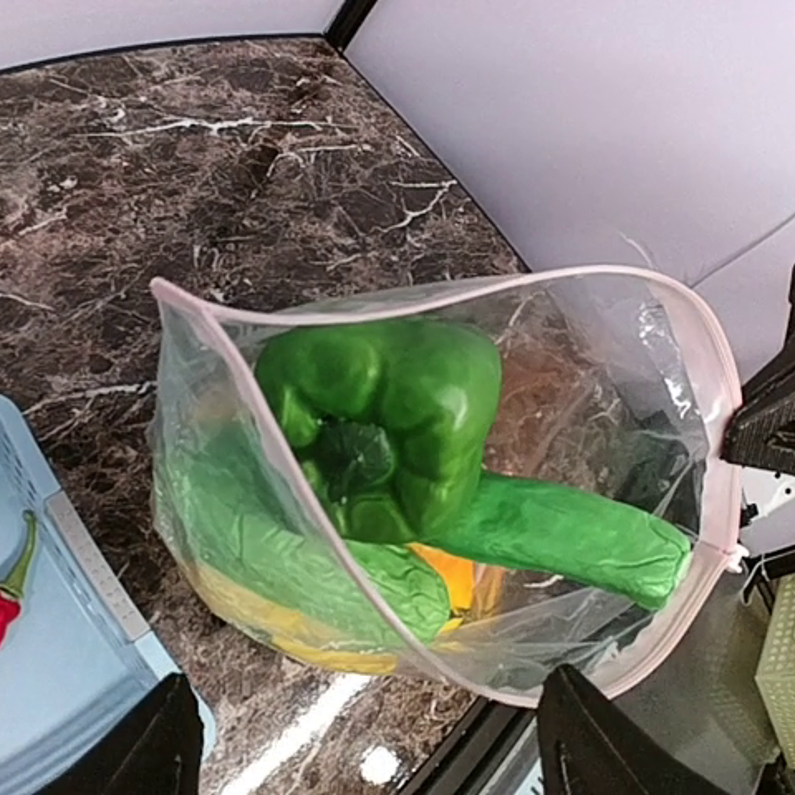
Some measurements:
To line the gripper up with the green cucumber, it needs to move 6.7 cm right.
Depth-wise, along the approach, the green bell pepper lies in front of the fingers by 7.1 cm.
